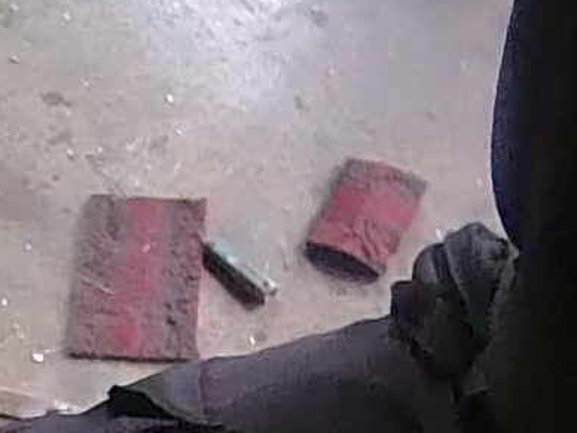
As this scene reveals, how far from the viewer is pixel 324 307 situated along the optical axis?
0.99 m

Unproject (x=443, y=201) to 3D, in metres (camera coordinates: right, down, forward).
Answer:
(0.188, -0.018, 1.025)

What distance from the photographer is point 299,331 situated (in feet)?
3.23

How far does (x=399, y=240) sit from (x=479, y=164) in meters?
0.14

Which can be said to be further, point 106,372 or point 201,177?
point 201,177

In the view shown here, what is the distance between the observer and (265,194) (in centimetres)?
105.2

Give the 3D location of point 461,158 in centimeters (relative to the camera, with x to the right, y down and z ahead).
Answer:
(21.4, -7.2, 105.1)

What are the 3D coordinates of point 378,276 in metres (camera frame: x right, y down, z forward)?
(0.107, 0.071, 0.998)

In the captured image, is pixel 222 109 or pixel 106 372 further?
pixel 222 109

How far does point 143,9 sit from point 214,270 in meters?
0.37

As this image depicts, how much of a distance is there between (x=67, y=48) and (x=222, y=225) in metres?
0.33

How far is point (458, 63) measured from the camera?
1.11 metres

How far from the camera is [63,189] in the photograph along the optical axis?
1.03 metres

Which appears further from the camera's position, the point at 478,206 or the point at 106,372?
the point at 478,206

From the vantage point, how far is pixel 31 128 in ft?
3.54

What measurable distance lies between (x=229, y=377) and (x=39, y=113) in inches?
26.26

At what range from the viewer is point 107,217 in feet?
3.36

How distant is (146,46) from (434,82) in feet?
1.27

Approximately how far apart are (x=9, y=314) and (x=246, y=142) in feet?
1.21

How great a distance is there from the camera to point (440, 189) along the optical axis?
102.8 cm

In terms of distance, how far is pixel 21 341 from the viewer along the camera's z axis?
959 mm
